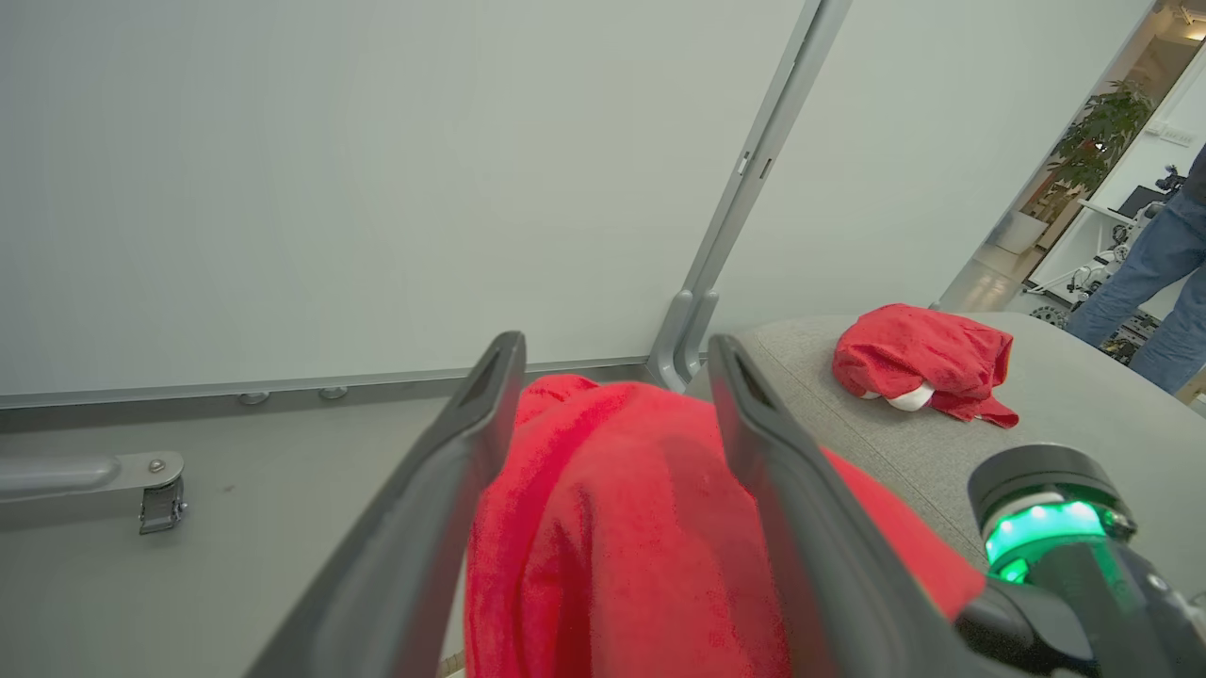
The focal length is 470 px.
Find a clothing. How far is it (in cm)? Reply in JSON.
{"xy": [910, 351], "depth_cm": 44.7}
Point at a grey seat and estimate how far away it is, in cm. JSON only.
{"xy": [1086, 403], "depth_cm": 60.5}
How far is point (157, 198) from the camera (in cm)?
41.2
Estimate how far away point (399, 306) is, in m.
0.60
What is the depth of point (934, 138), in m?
0.88
